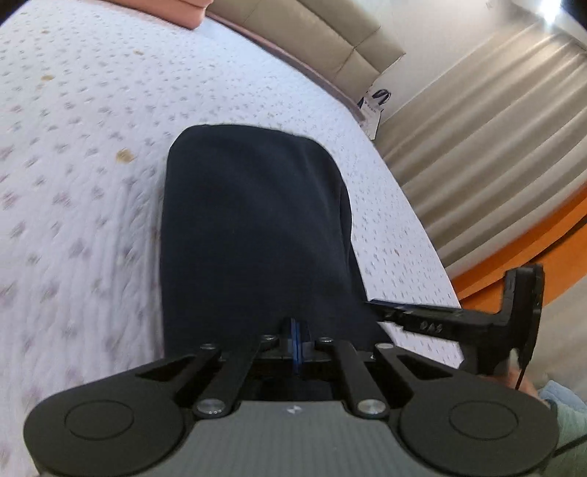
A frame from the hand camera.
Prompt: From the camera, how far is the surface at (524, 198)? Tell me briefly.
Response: Roughly 1.15 m from the viewpoint.

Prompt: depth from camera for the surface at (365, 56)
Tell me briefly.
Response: It's roughly 1.46 m from the lens.

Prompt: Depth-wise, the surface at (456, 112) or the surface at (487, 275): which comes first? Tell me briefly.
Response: The surface at (487, 275) is closest.

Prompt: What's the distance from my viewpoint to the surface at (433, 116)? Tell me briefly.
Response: It's about 1.71 m away.

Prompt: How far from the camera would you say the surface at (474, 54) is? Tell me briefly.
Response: Around 1.39 m.

